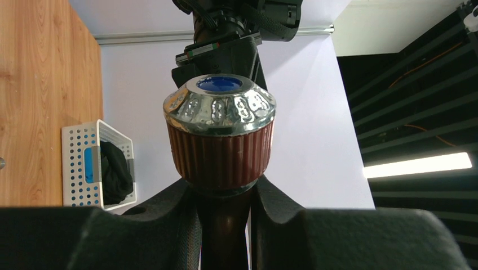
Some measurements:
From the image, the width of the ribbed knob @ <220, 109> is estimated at 3 centimeters.
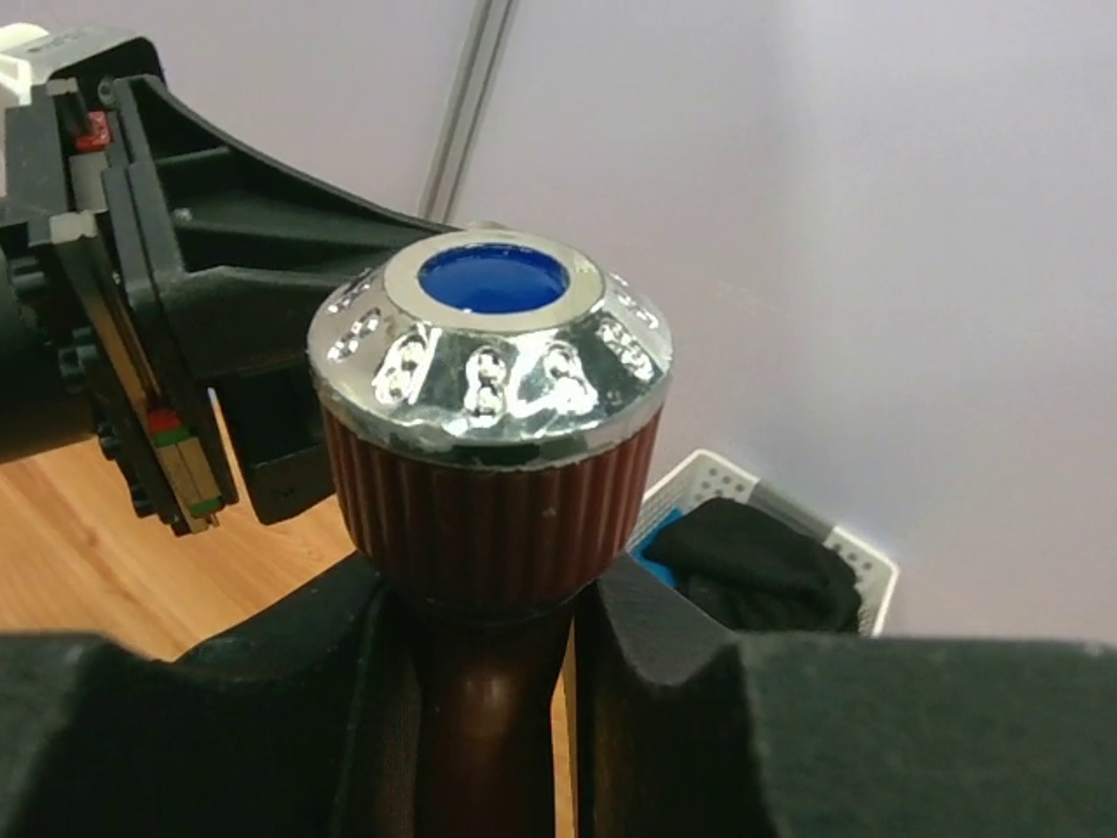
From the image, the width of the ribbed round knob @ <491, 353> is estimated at 4 centimeters.
